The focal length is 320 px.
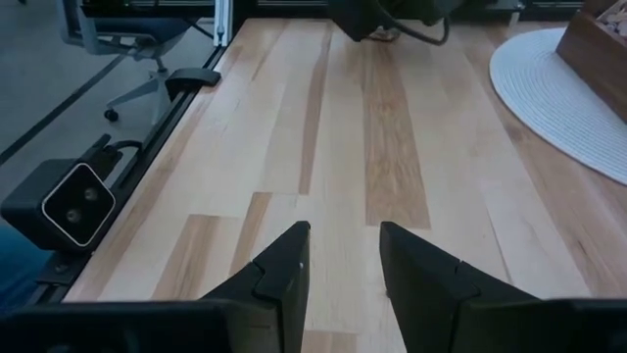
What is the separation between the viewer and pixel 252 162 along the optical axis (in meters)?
0.275

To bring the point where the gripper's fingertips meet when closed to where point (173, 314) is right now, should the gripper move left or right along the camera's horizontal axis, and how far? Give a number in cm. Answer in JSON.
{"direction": "left", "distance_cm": 2.6}

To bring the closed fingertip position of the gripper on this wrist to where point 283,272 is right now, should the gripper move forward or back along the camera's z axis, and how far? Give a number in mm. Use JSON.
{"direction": "back", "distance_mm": 39}

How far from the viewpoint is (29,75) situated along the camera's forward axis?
7.021ft

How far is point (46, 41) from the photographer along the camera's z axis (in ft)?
8.265

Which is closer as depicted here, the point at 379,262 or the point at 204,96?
the point at 379,262

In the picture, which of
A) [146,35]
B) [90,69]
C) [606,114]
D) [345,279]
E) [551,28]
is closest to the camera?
[345,279]

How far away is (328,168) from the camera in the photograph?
268 mm

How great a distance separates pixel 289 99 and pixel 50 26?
11.509 ft

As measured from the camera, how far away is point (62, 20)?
1.332 metres

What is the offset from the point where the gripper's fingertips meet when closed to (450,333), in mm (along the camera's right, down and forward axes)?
(16, 12, -47)

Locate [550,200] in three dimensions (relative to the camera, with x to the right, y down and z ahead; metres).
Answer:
(0.178, 0.017, 0.238)

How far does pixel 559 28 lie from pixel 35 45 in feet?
10.942

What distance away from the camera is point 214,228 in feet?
0.745

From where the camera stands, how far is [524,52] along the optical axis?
40.6cm

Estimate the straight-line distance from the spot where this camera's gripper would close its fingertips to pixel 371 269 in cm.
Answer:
10.5

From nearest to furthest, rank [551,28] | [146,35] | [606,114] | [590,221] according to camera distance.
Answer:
[590,221]
[606,114]
[551,28]
[146,35]

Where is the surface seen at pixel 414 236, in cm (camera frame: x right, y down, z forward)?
(2.9, 1.7, 9.1)

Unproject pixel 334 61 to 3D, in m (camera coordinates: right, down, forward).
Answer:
(0.025, -0.149, 0.403)

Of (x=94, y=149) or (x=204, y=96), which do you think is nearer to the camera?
(x=94, y=149)

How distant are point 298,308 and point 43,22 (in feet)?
12.808

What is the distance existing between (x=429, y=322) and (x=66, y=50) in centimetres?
318.0

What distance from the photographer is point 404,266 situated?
83 mm

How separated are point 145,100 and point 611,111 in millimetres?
2083

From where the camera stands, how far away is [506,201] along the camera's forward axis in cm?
23.9

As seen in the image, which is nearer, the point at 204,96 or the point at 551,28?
the point at 204,96

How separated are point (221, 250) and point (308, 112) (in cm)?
17.0
